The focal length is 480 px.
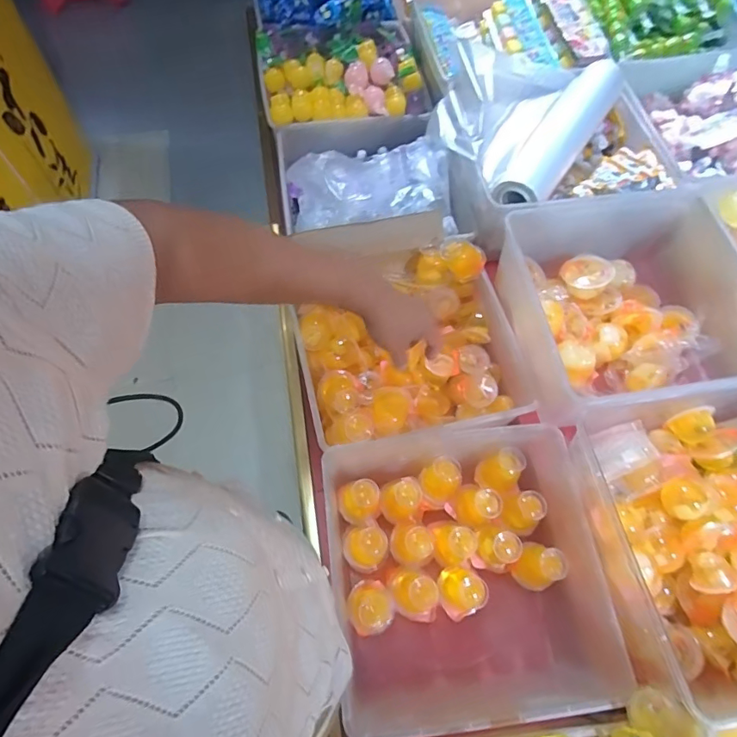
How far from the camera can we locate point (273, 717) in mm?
261

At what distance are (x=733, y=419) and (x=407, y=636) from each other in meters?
0.50

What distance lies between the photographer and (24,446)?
0.20 meters

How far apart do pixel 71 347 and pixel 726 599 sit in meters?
0.66

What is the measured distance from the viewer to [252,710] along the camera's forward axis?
0.24m

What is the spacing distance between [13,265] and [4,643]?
0.548 ft

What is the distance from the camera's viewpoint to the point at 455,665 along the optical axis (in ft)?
1.97

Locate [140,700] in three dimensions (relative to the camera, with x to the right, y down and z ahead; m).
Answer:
(-0.104, 0.152, 0.209)

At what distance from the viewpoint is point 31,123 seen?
4.585 ft

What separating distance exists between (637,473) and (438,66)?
0.74 meters

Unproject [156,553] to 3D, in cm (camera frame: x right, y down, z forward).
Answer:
(-11.2, 9.7, 24.4)

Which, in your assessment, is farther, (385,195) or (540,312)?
(385,195)

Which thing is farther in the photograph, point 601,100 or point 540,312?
point 601,100

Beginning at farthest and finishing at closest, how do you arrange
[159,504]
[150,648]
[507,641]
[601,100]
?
[601,100] > [507,641] > [159,504] > [150,648]

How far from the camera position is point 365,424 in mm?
606

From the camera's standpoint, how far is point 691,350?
0.69 m

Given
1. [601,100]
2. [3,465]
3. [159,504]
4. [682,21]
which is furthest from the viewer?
[682,21]

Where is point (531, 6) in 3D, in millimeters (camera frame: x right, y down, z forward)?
(300, -668, 935)

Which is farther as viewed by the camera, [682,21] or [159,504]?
[682,21]

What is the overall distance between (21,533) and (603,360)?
712mm

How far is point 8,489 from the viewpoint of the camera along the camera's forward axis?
0.19m

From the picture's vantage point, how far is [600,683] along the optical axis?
542 millimetres

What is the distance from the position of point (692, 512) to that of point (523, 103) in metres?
0.65
